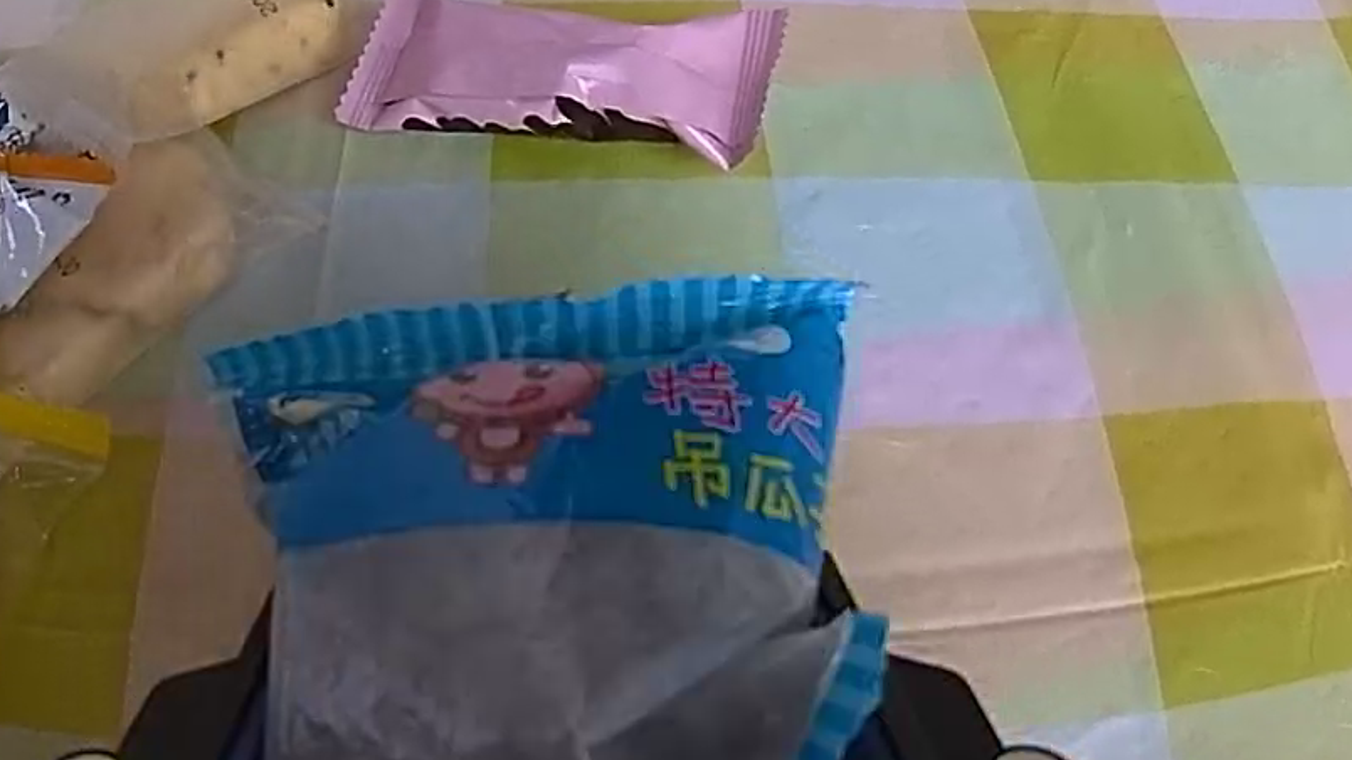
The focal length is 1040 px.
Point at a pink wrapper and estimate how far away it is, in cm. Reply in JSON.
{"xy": [441, 64], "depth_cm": 20.0}
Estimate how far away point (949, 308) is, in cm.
18.4
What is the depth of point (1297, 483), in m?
0.159
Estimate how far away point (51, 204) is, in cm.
16.6
